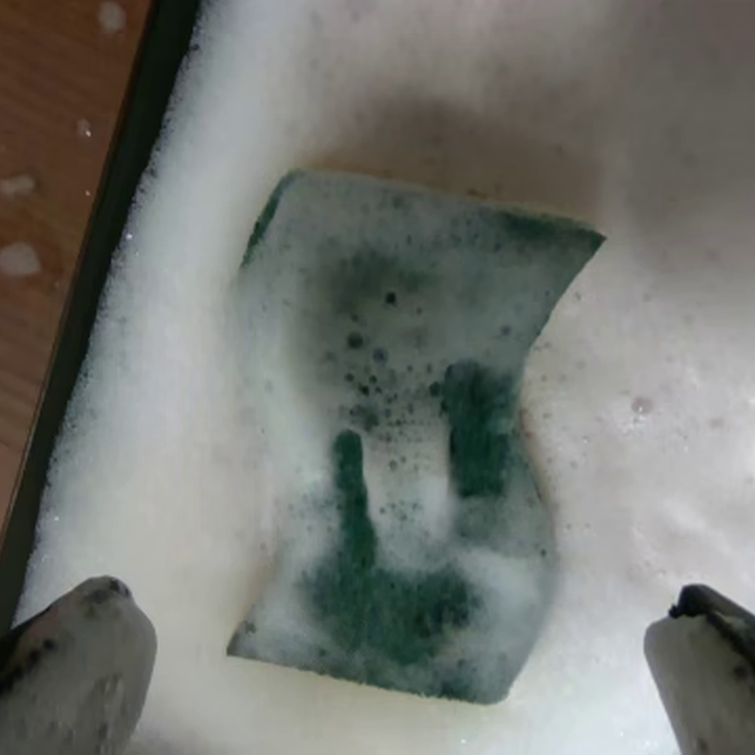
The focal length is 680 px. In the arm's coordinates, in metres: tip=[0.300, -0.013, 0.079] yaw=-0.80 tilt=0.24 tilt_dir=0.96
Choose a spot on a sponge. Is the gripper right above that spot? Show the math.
Sponge: at (405, 493)
Going straight down, the gripper lands at: (408, 457)
Offset right in the picture ≈ -0.001 m
Offset up in the picture ≈ -0.009 m
Picture right, in the arm's axes = (cos(yaw), sin(yaw)) = (cos(-0.80), sin(-0.80)) = (0.697, -0.717)
Picture up, in the arm's axes = (-sin(yaw), cos(yaw)) = (0.717, 0.697)
Move = offset right · picture right + offset up · picture up = -0.001 · (0.697, -0.717) + (-0.009) · (0.717, 0.697) = (-0.007, -0.006) m
Target = tip + move = (0.300, -0.013) + (-0.007, -0.006) = (0.293, -0.019) m
Distance to move = √((-0.007)² + (-0.006)²) = 0.009 m
Lined up (within 0.02 m)? 0.009 < 0.02, so yes
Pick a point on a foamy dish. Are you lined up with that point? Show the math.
Foamy dish: at (99, 294)
Going straight down, the gripper lands at: (408, 457)
Offset right in the picture ≈ -0.083 m
Offset up in the picture ≈ 0.035 m
Picture right, in the arm's axes = (cos(yaw), sin(yaw)) = (cos(-0.80), sin(-0.80)) = (0.697, -0.717)
Picture up, in the arm's axes = (-sin(yaw), cos(yaw)) = (0.717, 0.697)
Move = offset right · picture right + offset up · picture up = -0.083 · (0.697, -0.717) + 0.035 · (0.717, 0.697) = (-0.033, 0.084) m
Target = tip + move = (0.300, -0.013) + (-0.033, 0.084) = (0.267, 0.071) m
Distance to move = √((-0.033)² + 0.084²) = 0.090 m
Lined up (within 0.02 m)? 0.090 ≥ 0.02, so no
